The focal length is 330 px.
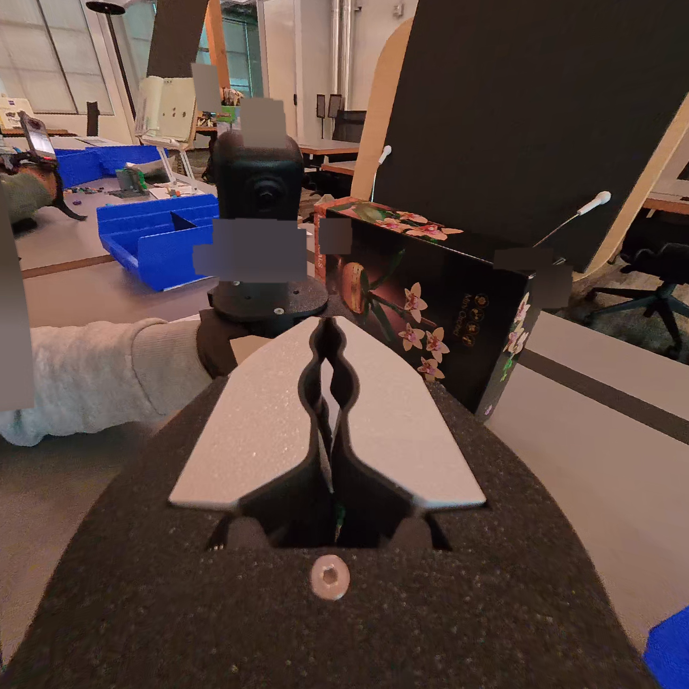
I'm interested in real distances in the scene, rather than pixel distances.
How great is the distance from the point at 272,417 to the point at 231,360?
8.9 cm

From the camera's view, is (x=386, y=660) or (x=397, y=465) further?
(x=397, y=465)

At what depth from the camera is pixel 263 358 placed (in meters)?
0.10

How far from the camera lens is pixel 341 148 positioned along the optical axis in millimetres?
2386

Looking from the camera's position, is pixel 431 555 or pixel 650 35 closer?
pixel 431 555

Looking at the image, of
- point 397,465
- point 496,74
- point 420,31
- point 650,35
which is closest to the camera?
point 397,465

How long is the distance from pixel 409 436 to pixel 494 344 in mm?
237

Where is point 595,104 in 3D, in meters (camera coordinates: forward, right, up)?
(0.299, 0.217, 0.208)

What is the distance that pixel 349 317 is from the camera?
8.20 inches

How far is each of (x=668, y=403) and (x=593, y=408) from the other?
0.10 m

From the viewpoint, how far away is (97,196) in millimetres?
1110

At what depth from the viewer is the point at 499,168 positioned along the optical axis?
1.169 feet

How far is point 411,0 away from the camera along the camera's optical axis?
169.71 inches

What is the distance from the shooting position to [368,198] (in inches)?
18.88

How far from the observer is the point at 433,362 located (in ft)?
1.13

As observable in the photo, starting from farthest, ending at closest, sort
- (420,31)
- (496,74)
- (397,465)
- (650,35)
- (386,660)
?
(420,31) → (496,74) → (650,35) → (397,465) → (386,660)

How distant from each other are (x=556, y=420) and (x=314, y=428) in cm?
40.8

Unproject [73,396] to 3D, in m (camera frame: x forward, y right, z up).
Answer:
(0.273, -0.237, -0.046)

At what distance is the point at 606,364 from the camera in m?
0.49

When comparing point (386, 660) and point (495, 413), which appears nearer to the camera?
point (386, 660)

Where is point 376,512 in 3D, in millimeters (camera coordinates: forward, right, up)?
(70, 7, -36)

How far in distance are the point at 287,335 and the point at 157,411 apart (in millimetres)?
239

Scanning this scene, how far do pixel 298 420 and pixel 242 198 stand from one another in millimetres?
137
